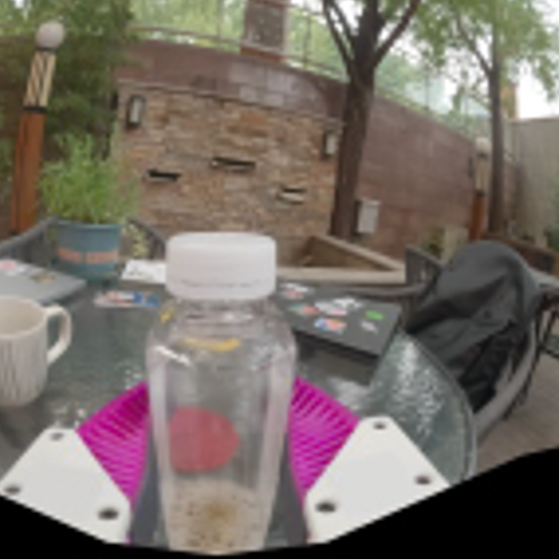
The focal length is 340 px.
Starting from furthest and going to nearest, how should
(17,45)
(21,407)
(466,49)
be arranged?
(466,49) > (17,45) > (21,407)

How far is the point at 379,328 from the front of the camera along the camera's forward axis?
1.910ft

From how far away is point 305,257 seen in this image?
13.274ft

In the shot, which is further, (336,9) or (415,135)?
(415,135)

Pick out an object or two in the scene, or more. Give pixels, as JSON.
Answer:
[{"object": "clear plastic bottle", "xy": [218, 395]}]

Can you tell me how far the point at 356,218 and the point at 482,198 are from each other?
1.887 meters

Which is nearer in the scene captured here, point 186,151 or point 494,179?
point 186,151

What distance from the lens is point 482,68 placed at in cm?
414.0

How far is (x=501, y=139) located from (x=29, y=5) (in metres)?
6.845

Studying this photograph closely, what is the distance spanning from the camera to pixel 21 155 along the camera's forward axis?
5.858ft

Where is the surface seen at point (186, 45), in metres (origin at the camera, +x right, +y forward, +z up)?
(-0.880, 2.894, 2.441)

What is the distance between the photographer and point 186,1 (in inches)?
107.91

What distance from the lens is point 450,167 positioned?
4735mm

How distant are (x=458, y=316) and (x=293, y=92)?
11.695 feet

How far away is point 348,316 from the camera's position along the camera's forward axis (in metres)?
0.620

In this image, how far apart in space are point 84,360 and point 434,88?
5604mm

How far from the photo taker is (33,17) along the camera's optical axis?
5.914ft

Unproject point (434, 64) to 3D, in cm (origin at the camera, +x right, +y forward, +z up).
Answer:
(259.6, 412.9, 314.3)
